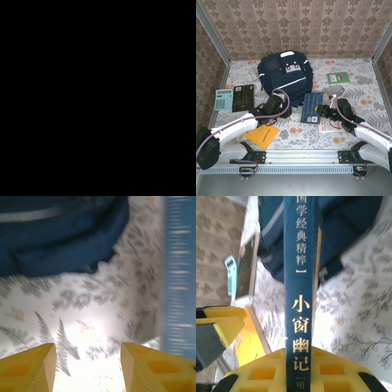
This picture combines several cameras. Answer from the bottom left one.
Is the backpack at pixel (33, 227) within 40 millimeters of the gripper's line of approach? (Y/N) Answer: N
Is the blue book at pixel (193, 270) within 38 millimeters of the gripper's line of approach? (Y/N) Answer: N
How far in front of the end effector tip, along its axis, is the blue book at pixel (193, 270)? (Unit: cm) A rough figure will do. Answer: Approximately 6 centimeters
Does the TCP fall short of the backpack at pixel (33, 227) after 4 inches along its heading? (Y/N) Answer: N
